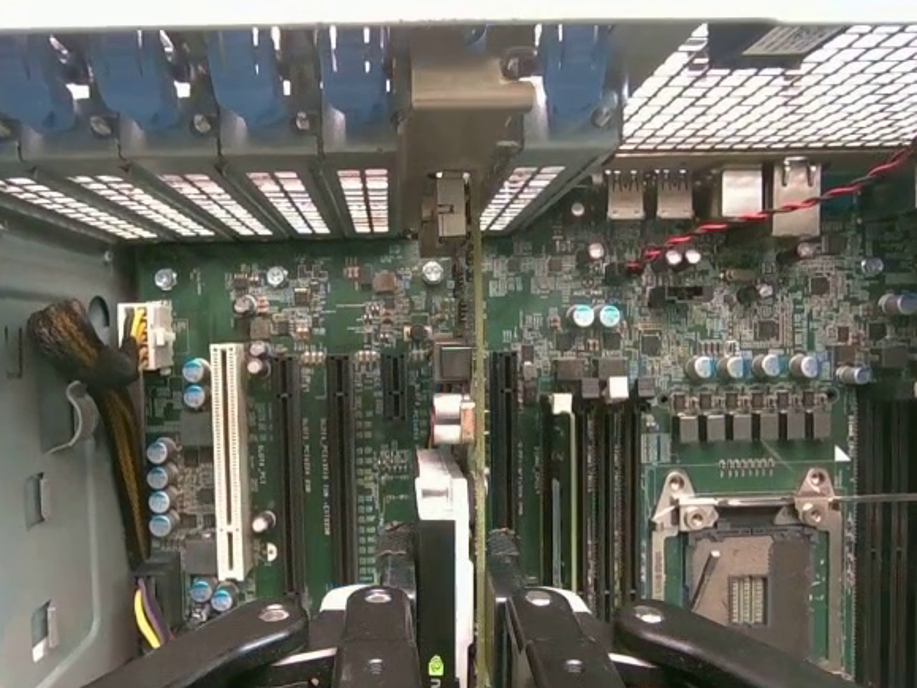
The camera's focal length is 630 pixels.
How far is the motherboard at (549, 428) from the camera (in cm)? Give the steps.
Real size ≈ 28.1 cm
Edge pixels: (146, 428), (876, 428)
Size in pixels = 876 − 146 = 730 px
Distance = focal length × real size / size in pixels = 630 × 28.1 / 730 = 24.3 cm
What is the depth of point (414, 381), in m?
0.237
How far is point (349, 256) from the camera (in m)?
0.235
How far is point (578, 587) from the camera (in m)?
0.238
